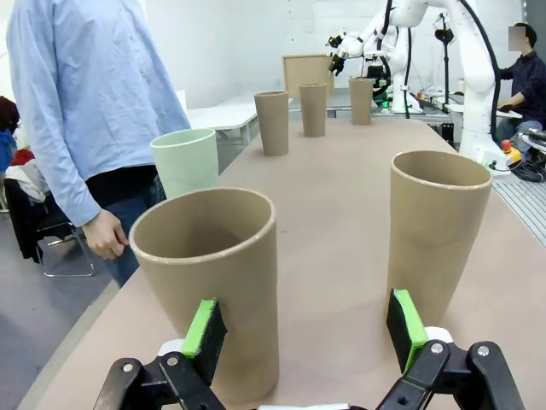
Input: Taking 4 metres as the threshold, is the point at (9, 172) beyond it from the camera? Yes or no?
Output: No
Input: Distance between the point at (48, 360) and the point at (70, 282) please
Output: 0.70 metres
Input: how far away is the point at (256, 374) from the camera in this shot
Output: 0.20 metres
Input: Which one is less deep in the scene, the point at (17, 284) or the point at (135, 88)?
Output: The point at (135, 88)
Input: Need depth of the point at (237, 48) from the camera.
Output: 3.41 metres
